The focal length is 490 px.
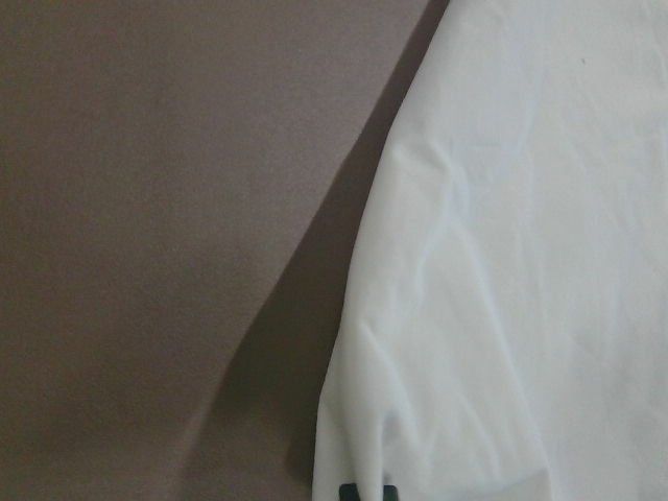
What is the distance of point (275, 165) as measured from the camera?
168 mm

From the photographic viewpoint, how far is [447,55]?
211 mm

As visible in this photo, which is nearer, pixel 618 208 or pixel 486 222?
pixel 486 222

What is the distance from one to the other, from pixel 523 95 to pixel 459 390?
0.148 meters

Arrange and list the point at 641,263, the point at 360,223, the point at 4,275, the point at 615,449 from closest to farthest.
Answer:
the point at 4,275 → the point at 360,223 → the point at 615,449 → the point at 641,263

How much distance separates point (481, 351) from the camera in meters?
0.218

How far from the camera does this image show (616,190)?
0.300 m

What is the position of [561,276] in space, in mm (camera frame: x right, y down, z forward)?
(122, 12, 262)

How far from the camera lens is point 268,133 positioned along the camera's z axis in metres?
0.167

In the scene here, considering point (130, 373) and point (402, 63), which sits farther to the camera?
point (402, 63)

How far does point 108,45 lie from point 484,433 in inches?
8.13

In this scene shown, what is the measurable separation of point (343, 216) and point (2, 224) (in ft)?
0.352

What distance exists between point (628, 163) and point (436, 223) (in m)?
0.188

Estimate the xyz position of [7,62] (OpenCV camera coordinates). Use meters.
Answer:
(-0.084, -0.049, 0.124)

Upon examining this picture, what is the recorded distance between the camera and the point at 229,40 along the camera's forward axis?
16.0cm

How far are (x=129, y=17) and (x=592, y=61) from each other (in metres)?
0.262

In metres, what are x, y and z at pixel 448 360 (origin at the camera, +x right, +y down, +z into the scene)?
(0.048, 0.045, 0.205)

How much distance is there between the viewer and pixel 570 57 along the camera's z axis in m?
0.272

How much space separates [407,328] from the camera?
0.626 feet

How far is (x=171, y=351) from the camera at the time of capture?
146 millimetres

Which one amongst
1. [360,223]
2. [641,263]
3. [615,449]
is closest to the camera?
[360,223]

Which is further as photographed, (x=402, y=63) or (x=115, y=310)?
(x=402, y=63)

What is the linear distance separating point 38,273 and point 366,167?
118 millimetres
